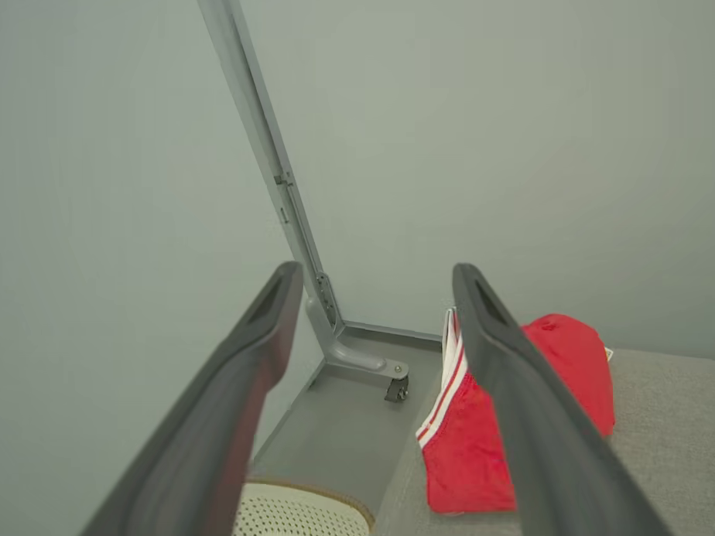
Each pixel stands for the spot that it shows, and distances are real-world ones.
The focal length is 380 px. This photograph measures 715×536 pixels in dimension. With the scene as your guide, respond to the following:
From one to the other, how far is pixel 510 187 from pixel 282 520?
0.675 meters

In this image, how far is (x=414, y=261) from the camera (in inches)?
32.06

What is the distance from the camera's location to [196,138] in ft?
1.935

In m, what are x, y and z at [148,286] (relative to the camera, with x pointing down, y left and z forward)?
(0.026, 0.293, 0.540)

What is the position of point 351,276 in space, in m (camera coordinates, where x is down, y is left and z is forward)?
(0.019, 0.010, 0.927)

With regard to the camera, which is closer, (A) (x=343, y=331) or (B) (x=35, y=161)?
(B) (x=35, y=161)

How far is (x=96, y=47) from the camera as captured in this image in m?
0.444

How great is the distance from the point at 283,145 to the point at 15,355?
57.5 centimetres

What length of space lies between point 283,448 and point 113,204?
0.558 meters

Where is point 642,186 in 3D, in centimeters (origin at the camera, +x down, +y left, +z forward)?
(-12.2, -42.8, 54.2)

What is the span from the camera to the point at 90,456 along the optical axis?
48.1 centimetres

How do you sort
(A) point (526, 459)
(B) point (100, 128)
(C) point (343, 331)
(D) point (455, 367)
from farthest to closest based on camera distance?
(C) point (343, 331), (B) point (100, 128), (D) point (455, 367), (A) point (526, 459)

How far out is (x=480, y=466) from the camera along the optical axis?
12.55 inches

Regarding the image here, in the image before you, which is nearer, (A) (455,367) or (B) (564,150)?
(A) (455,367)

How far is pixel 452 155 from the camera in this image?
64.9cm

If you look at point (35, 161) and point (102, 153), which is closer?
point (35, 161)

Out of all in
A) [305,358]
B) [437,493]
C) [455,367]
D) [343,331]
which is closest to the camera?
[437,493]

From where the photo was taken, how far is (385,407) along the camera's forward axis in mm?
789

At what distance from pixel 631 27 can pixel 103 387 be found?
0.822m

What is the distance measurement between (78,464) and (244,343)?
0.556m

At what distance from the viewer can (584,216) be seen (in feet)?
1.982

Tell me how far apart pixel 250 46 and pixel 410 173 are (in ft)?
1.242

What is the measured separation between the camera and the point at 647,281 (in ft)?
2.010
